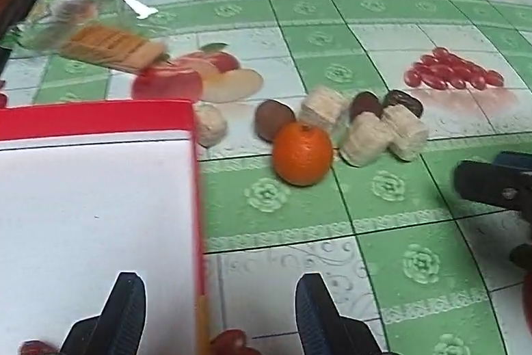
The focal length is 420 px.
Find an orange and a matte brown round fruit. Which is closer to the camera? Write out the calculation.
Orange: at (301, 157), depth ≈ 20.6 cm
Matte brown round fruit: at (271, 117), depth ≈ 23.1 cm
Comparison: 20.6 < 23.1
Closer to the camera: orange
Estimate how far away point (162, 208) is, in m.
0.211
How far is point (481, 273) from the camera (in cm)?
17.5
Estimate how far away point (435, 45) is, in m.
0.306
